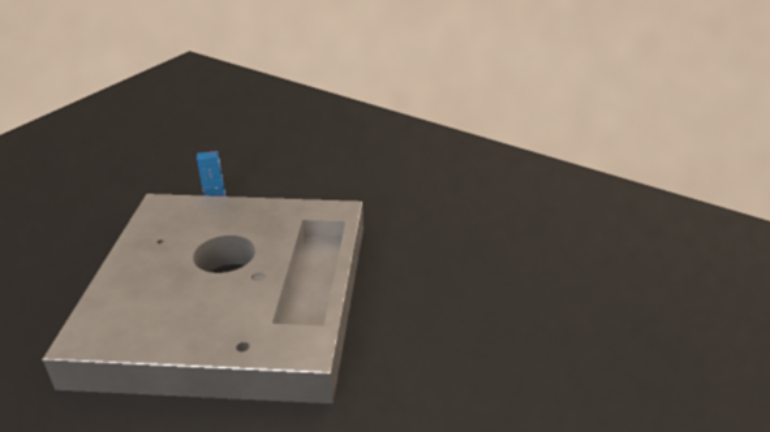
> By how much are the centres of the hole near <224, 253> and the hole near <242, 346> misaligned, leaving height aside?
115 millimetres.
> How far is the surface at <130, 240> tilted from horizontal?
0 deg.
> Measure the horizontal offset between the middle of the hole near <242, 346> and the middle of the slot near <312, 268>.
99 millimetres.
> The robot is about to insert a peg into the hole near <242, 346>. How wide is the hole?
10 millimetres.
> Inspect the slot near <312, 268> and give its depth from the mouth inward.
18 millimetres.
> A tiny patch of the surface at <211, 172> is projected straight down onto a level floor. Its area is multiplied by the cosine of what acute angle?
90 deg.
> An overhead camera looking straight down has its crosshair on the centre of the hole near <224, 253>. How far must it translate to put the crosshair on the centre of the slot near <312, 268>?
79 millimetres.
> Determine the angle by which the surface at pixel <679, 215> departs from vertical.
90 deg.
